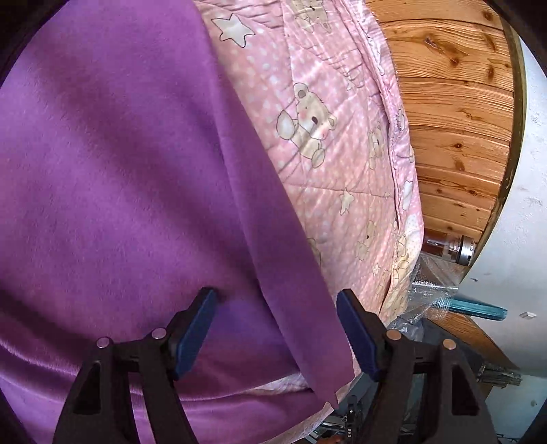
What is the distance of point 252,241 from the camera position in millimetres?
126

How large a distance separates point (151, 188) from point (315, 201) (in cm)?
12.1

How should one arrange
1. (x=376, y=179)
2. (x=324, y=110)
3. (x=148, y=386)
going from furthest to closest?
(x=376, y=179)
(x=324, y=110)
(x=148, y=386)

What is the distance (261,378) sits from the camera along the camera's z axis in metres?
0.16

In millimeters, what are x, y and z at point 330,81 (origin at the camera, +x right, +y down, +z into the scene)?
(47, -131, 139)

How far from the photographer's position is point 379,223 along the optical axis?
10.73 inches

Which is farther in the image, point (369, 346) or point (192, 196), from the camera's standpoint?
point (192, 196)

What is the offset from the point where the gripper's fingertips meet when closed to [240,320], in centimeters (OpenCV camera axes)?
(-2.5, 2.6, 0.7)

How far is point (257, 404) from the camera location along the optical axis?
18.0 centimetres

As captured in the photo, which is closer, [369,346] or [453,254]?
[369,346]

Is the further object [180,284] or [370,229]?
[370,229]

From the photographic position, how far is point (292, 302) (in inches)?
5.96

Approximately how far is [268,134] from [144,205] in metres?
0.08

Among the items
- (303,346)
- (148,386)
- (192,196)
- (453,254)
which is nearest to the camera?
(148,386)

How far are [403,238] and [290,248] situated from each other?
342 millimetres

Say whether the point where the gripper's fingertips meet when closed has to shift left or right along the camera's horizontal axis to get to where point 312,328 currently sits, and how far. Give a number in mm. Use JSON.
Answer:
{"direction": "right", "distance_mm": 33}

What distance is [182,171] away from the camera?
0.09 metres

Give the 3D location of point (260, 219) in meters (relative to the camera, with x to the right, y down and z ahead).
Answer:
(-0.009, -0.009, 0.124)

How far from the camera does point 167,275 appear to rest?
3.88 inches

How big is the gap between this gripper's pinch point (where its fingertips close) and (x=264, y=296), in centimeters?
1.7

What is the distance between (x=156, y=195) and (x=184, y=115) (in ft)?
0.14

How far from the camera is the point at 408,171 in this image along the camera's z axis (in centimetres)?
28.3

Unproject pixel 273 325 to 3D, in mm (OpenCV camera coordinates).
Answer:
(-2, 75, 159)

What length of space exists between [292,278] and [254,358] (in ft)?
0.27

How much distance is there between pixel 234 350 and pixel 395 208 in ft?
1.06

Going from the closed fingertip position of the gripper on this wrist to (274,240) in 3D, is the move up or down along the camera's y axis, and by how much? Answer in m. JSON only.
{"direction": "up", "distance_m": 0.031}

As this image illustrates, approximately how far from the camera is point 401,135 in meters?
0.23
